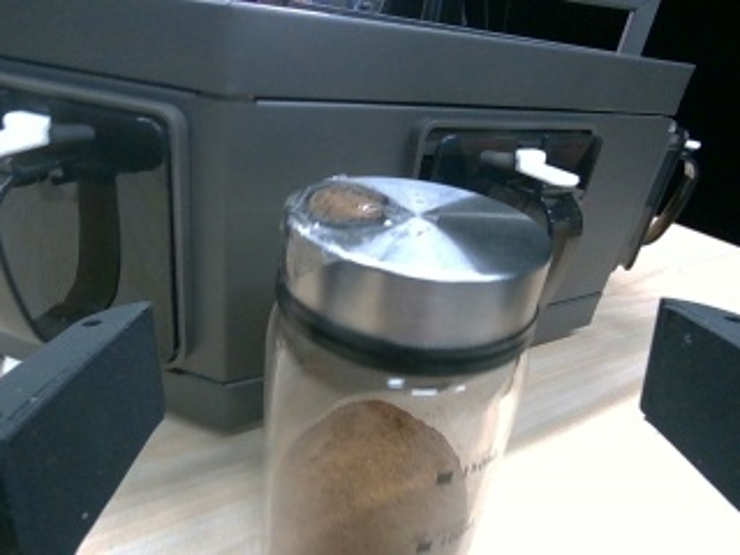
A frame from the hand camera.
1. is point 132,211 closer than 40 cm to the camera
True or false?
True.
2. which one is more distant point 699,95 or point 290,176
It would be point 699,95.
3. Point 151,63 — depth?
I'd say 14.0 cm.
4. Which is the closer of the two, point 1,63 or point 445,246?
Should be point 445,246.
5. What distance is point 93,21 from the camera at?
The depth is 13.8 cm.
